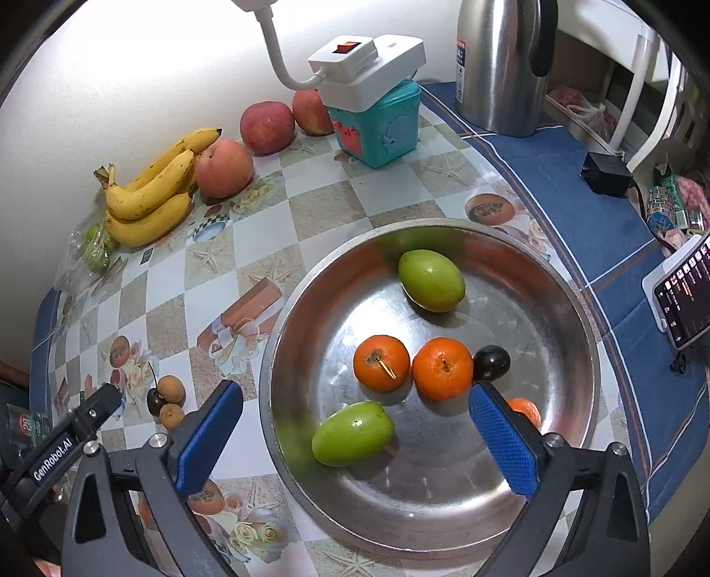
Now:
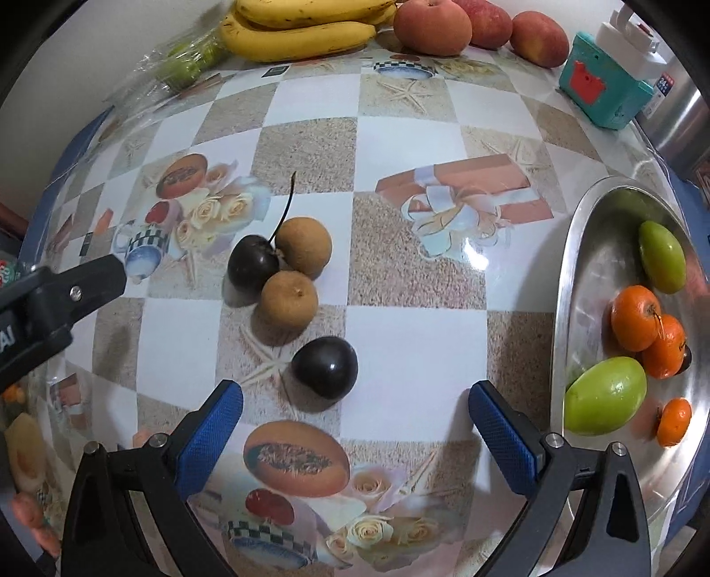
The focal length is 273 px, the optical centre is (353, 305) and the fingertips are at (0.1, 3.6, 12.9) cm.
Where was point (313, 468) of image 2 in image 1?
[209, 498]
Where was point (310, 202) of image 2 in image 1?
[174, 361]
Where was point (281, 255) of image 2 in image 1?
[161, 397]
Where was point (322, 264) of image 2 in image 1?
[179, 397]
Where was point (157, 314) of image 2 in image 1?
[131, 435]
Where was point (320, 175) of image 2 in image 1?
[175, 342]
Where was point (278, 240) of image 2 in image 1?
[158, 391]
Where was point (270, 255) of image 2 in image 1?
[159, 397]
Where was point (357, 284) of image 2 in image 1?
[199, 400]
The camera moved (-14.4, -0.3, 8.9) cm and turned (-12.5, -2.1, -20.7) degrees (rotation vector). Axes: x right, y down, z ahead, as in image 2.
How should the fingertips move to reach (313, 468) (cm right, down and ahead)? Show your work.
Same point in image 1: (209, 498)
Lens distortion: too large to triangulate
Depth by eye: about 11.0 cm
Right of the camera: about -1.9 cm
Down from the camera: about 7.6 cm
From the fingertips = (right, down, depth) - fingertips = (-1.9, 7.6, 11.0) - (0.1, 3.6, 12.9) = (-2.0, 4.0, -1.9) cm
Between the fingers? no
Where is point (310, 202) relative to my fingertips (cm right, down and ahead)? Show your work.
Same point in image 1: (174, 361)
Lens distortion: too large to triangulate
Depth by eye: about 13.8 cm
Right of the camera: about -2.3 cm
Down from the camera: about -5.5 cm
From the fingertips = (right, down, depth) - fingertips = (-2.3, -5.5, 13.8) - (0.1, 3.6, 12.9) = (-2.4, -9.1, 0.9) cm
Between the fingers? no
